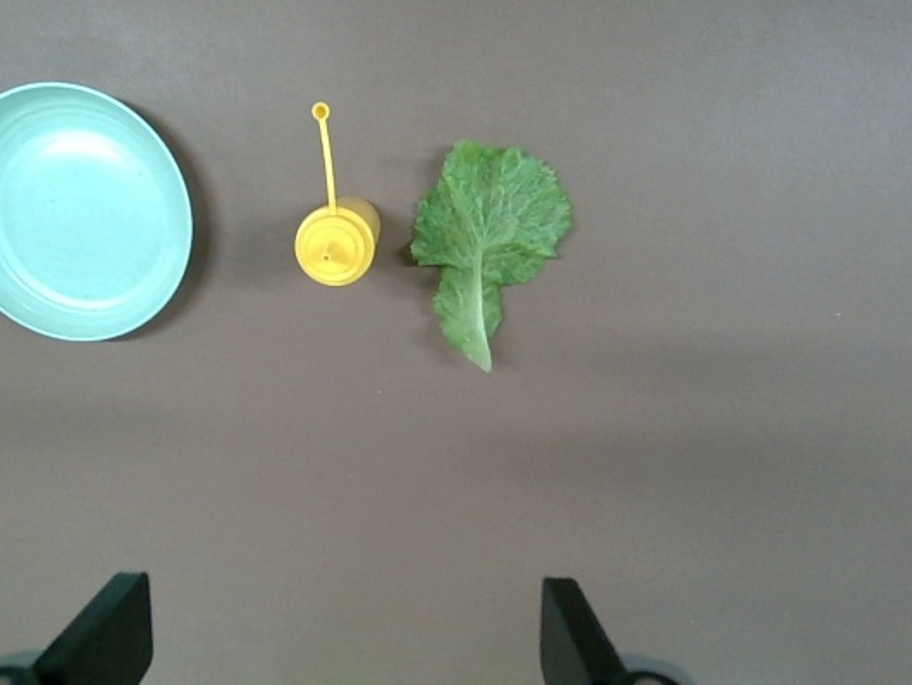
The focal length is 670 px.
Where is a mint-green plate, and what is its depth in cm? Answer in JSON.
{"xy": [66, 200], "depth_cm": 53.6}
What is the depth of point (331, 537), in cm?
61.0
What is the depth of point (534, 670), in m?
0.638
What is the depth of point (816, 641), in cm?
61.6
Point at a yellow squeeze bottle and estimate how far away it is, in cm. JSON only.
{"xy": [336, 236], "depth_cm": 38.8}
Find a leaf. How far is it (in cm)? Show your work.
Location: (492, 217)
Endpoints: (438, 313), (531, 157)
Size in pixels = sqrt((531 - 438)^2 + (313 - 157)^2) = 182 px
True size: about 14.0 cm
Distance = focal length * true size / size in pixels = 670 * 14.0 / 182 = 51.5 cm
